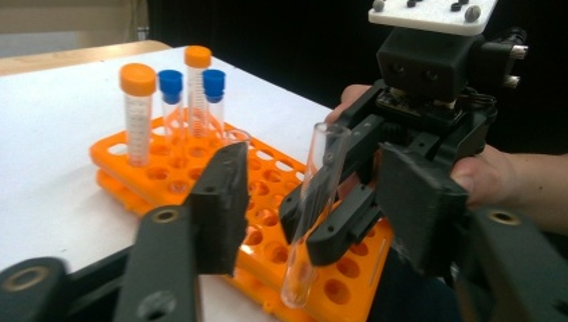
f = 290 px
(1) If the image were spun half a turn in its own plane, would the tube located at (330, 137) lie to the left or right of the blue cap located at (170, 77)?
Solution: left
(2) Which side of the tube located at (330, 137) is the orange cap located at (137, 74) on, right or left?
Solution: left
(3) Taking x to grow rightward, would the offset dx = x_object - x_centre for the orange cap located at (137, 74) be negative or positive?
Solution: negative
